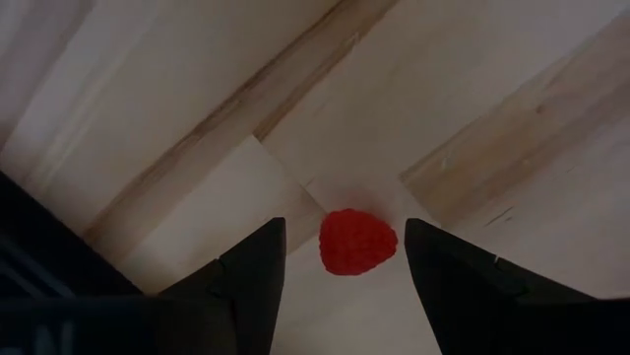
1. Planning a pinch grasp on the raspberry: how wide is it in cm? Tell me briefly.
About 2.8 cm.
